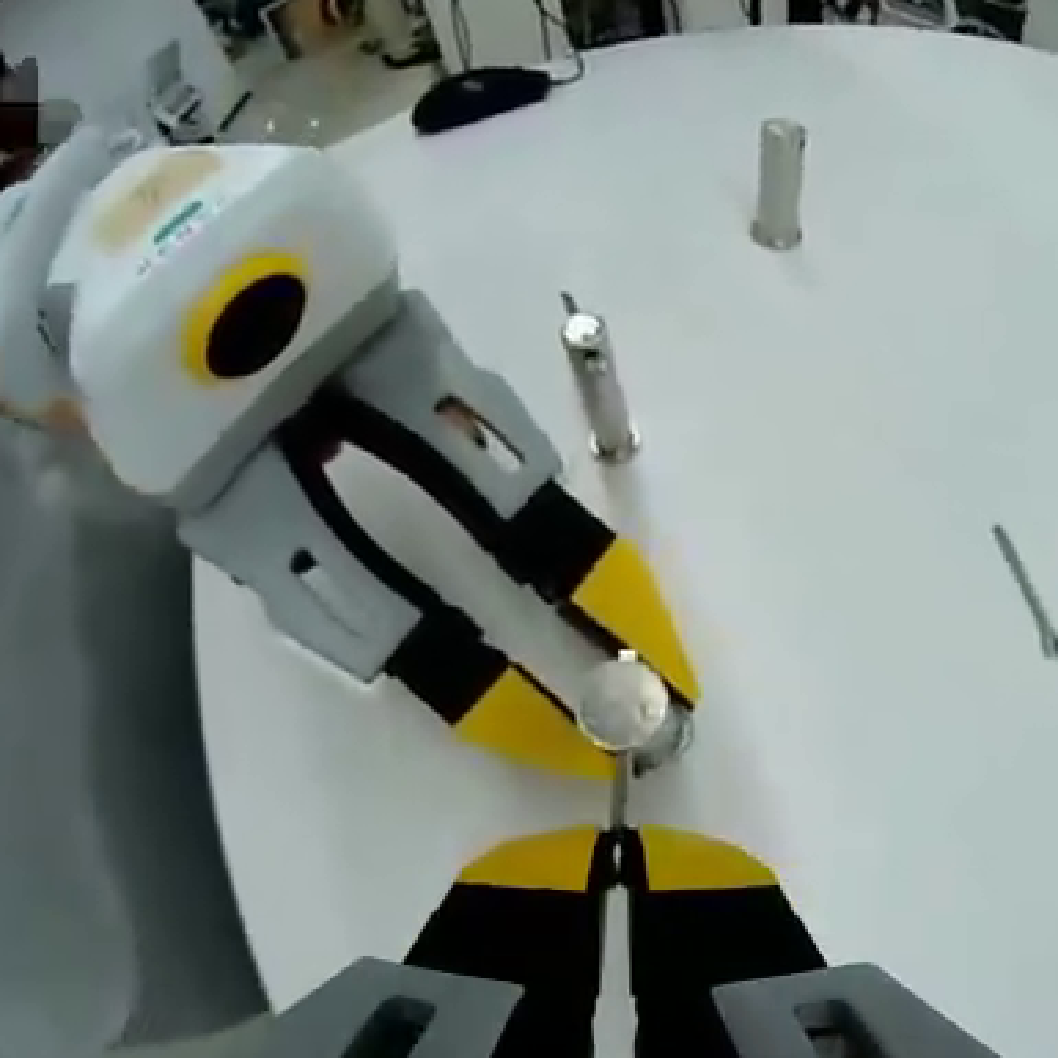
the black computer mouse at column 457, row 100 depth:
321 millimetres.
